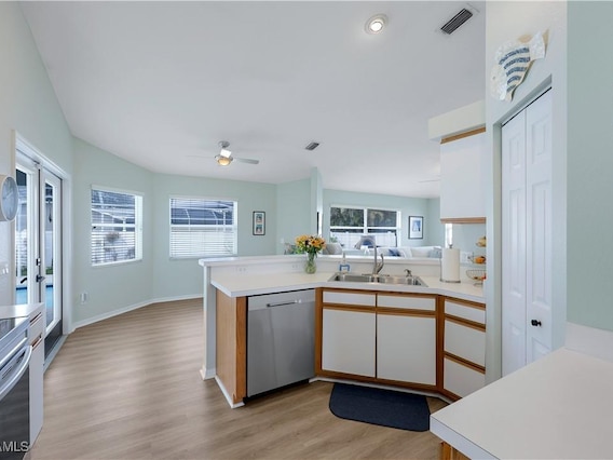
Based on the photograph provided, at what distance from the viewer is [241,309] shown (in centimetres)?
216

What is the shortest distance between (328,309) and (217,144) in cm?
296

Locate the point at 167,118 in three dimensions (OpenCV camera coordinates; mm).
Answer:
(-1641, -1314, 3363)

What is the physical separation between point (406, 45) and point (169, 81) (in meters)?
2.16

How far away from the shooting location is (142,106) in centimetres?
311

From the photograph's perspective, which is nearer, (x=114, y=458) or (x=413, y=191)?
(x=114, y=458)

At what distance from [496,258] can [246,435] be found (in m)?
2.00

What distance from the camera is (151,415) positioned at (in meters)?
2.05

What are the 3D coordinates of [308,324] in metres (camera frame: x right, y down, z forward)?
(0.01, 0.81, 2.48)

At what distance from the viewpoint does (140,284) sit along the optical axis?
16.3ft

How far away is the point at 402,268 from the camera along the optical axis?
9.74 ft

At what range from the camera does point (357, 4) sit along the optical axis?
2046mm

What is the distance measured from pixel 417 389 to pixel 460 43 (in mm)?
2859

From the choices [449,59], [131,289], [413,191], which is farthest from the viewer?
[413,191]

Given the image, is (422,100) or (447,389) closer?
(447,389)

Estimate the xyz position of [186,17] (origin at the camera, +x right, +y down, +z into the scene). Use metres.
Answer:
(-0.88, -1.54, 2.07)

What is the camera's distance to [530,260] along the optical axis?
1.59 meters

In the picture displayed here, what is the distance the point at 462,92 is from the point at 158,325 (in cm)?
472

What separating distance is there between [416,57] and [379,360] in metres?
2.63

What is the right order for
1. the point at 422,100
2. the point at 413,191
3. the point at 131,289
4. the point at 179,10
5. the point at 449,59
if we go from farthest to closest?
the point at 413,191, the point at 131,289, the point at 422,100, the point at 449,59, the point at 179,10

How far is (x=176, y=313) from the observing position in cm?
457

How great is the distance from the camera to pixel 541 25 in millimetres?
1425

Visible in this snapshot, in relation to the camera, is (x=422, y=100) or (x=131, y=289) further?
(x=131, y=289)
